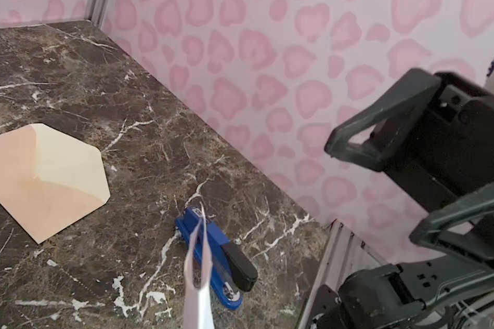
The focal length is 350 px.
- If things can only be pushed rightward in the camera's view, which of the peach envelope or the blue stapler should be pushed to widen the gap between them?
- The blue stapler.
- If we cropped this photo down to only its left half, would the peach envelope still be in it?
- Yes.
